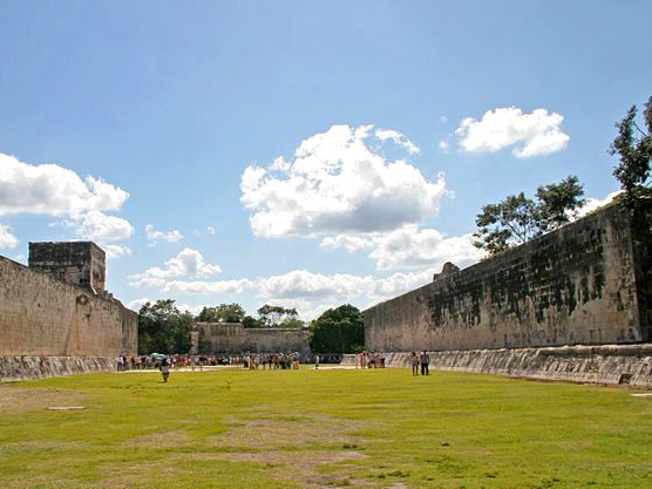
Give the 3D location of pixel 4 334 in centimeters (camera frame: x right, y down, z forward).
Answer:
(-1041, 293, 2216)

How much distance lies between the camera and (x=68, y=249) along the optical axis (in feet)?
133

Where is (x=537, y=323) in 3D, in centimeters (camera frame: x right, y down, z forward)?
(603, 225, 2081)

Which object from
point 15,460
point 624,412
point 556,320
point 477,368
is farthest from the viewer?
point 477,368

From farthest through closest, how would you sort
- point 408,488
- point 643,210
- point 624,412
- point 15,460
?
point 643,210
point 624,412
point 15,460
point 408,488

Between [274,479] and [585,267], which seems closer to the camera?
[274,479]

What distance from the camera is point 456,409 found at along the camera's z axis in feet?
34.6

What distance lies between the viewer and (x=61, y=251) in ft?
133

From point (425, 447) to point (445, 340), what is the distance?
82.1ft

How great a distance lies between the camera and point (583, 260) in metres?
17.7

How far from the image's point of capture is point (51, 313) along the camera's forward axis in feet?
92.0

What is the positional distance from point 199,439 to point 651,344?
10.1 meters

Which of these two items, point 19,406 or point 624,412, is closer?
point 624,412

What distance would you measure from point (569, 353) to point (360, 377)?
354 inches

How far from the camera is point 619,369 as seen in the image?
47.9ft

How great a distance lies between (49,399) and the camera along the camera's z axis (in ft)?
45.2

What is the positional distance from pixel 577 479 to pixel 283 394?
34.7ft

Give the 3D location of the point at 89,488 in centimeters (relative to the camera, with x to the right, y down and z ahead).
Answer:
(-165, 170, 482)

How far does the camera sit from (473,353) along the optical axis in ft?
84.4

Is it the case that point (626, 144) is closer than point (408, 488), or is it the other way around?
point (408, 488)

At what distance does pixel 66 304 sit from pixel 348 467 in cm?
2721

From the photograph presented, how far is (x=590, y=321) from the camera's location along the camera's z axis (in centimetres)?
1729

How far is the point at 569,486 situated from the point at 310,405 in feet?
24.9
